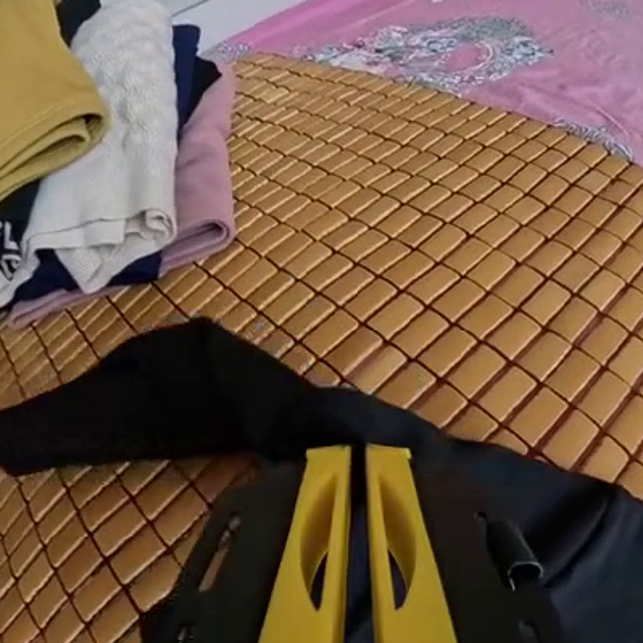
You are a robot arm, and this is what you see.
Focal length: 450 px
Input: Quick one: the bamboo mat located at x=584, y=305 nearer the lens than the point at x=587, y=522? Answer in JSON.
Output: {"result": false}
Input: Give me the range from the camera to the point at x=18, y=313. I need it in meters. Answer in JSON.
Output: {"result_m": 0.415}
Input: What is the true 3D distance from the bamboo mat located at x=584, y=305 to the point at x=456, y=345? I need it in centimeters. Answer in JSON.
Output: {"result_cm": 10.0}
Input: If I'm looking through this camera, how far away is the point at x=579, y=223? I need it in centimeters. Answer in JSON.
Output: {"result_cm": 34.2}
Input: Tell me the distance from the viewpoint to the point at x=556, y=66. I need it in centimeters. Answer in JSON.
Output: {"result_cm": 53.0}
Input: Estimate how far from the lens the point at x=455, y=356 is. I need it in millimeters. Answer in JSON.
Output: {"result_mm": 287}
